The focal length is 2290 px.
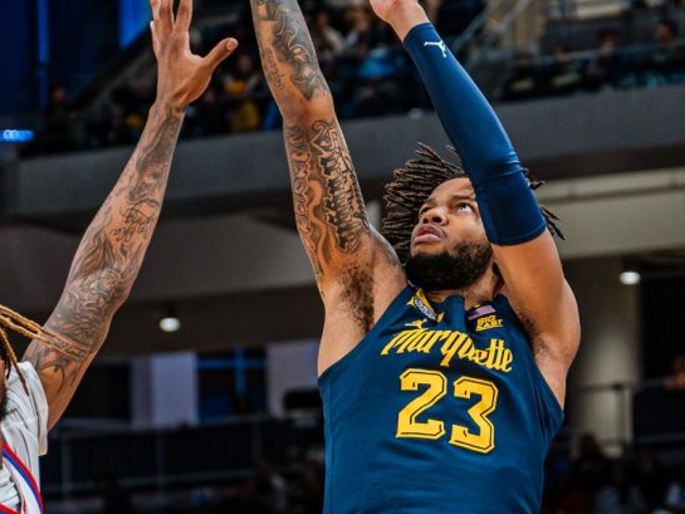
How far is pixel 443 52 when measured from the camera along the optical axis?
5.21 meters

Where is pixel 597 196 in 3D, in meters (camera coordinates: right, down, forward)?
(2.71, -0.64, 24.64)

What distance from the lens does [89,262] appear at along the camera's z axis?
583 centimetres

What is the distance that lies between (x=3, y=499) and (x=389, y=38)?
58.0 ft

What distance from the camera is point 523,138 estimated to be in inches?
836

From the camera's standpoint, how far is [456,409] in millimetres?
5059

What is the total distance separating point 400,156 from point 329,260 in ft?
52.5

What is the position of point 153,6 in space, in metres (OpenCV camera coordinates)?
(-0.50, -0.66, 6.04)

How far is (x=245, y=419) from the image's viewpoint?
87.6 feet

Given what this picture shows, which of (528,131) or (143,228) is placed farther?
(528,131)

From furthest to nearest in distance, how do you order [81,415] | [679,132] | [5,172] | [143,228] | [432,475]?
[81,415], [5,172], [679,132], [143,228], [432,475]

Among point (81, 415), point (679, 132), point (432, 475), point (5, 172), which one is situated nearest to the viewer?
point (432, 475)

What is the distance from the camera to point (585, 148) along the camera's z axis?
2107 cm

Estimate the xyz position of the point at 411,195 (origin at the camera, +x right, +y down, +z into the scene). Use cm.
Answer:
(16, -15, 547)

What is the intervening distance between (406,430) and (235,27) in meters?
18.3

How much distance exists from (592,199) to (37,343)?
767 inches

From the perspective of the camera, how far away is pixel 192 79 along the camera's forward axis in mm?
5930

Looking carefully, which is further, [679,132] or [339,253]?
[679,132]

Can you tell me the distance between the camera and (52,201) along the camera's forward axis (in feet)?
77.3

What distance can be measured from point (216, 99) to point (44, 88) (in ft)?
11.9

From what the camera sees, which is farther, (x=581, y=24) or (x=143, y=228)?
(x=581, y=24)

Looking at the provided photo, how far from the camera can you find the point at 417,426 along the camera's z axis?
503 cm

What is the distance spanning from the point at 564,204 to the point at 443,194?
64.5ft
